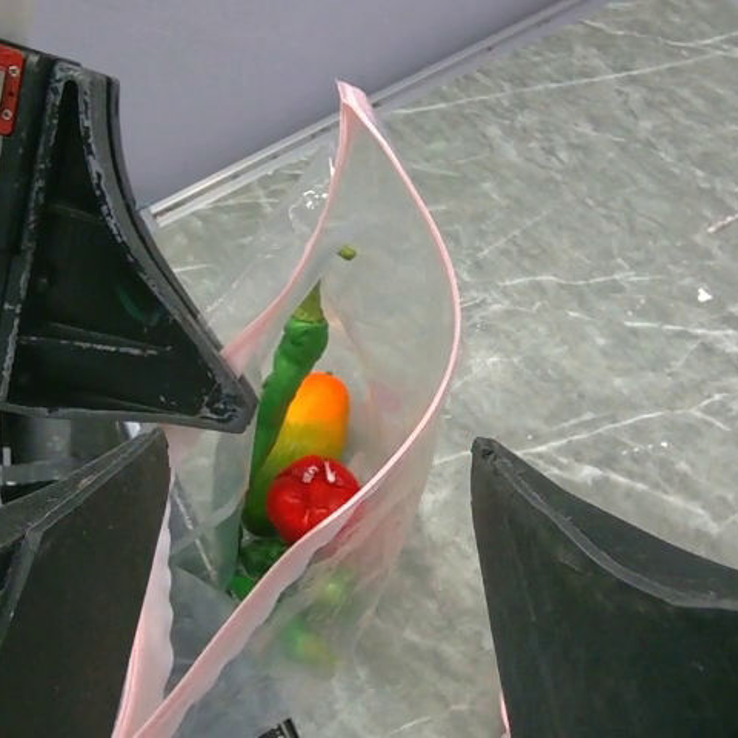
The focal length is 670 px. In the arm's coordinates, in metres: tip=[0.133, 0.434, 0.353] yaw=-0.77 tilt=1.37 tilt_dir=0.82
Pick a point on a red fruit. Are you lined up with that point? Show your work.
Red fruit: at (312, 488)
Going straight down, the gripper lands at: (401, 635)
Offset right in the picture ≈ -0.046 m
Offset up in the picture ≈ 0.073 m
Picture right, in the arm's axes = (cos(yaw), sin(yaw)) = (cos(-0.77), sin(-0.77)) = (0.718, -0.696)
Picture up, in the arm's axes = (-sin(yaw), cos(yaw)) = (0.696, 0.718)
Move = offset right × picture right + offset up × picture up = -0.046 × (0.718, -0.696) + 0.073 × (0.696, 0.718) = (0.018, 0.084) m
Target = tip + move = (0.133, 0.434) + (0.018, 0.084) = (0.151, 0.518) m
Distance to move = √(0.018² + 0.084²) = 0.086 m
Lined up (within 0.02 m)? 0.086 ≥ 0.02, so no
